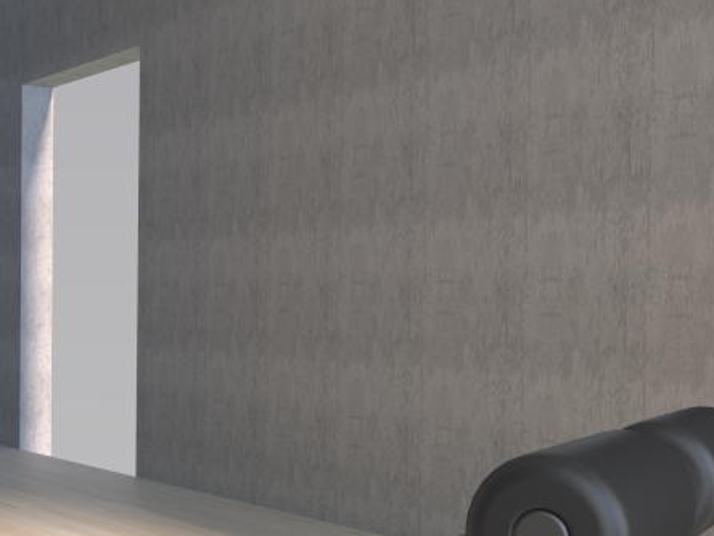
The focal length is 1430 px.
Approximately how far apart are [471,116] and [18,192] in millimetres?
3861

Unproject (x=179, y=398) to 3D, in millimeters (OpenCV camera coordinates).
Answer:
(-802, 588, 6400)

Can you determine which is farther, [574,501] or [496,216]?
[496,216]

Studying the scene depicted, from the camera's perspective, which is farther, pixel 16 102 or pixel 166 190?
pixel 16 102

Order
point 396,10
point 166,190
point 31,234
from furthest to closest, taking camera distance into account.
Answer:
1. point 31,234
2. point 166,190
3. point 396,10

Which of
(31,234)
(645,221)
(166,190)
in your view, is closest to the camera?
(645,221)

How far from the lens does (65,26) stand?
7.49 meters

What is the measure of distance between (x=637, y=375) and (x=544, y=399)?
387 millimetres

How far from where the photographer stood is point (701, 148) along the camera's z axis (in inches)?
160

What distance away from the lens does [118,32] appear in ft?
22.9

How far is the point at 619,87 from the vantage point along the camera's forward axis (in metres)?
4.32

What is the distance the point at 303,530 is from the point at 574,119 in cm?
181

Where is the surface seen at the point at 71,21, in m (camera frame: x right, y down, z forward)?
(-1.49, -1.28, 7.42)

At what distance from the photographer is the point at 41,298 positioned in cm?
798

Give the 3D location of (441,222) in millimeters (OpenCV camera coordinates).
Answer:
(282, -150, 4951)

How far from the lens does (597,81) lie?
14.4 feet

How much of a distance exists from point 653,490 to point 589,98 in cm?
375

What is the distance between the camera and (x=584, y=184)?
4.42 m

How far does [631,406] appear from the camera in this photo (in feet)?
13.9

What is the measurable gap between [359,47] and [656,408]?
74.8 inches

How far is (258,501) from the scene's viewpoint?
19.2 feet

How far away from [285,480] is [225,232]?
3.68ft

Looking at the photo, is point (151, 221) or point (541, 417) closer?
point (541, 417)
